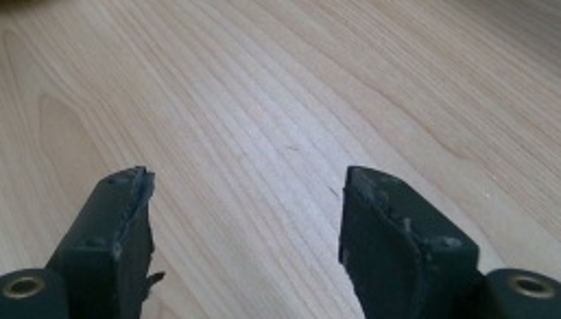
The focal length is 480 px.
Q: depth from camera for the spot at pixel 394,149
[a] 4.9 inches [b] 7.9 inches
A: [b]
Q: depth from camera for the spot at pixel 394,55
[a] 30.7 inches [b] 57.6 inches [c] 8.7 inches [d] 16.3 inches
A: [c]
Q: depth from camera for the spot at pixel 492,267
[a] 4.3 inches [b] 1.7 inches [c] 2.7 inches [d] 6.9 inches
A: [d]
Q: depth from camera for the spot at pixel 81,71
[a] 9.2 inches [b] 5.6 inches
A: [a]
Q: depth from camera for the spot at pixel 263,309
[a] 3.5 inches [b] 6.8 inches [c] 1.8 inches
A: [b]
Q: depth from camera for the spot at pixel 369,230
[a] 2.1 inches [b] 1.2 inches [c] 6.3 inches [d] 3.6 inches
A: [d]
